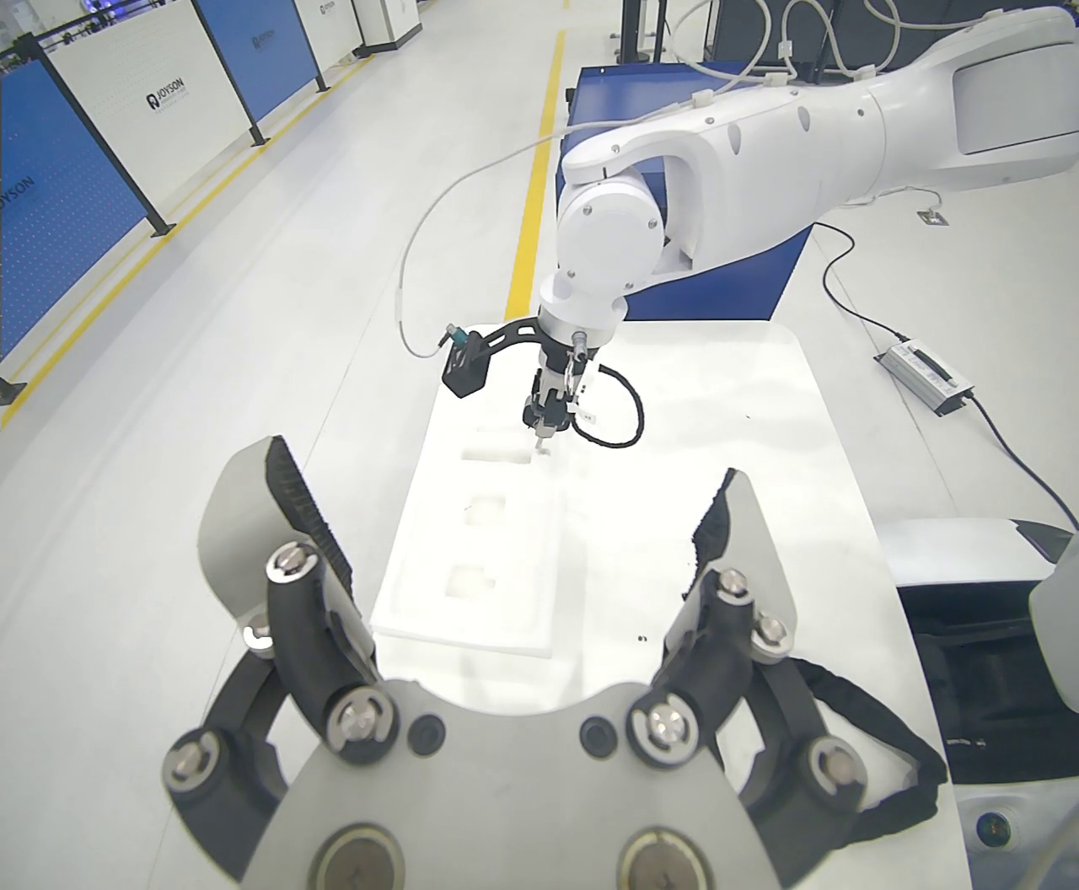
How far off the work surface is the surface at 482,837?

0.424 meters

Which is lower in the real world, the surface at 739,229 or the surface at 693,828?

the surface at 739,229

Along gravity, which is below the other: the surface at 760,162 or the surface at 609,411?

the surface at 609,411

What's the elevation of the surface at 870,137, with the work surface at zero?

0.379 meters

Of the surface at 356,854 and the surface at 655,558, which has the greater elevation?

the surface at 356,854

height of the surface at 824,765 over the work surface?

0.404 meters

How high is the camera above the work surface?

0.489 meters

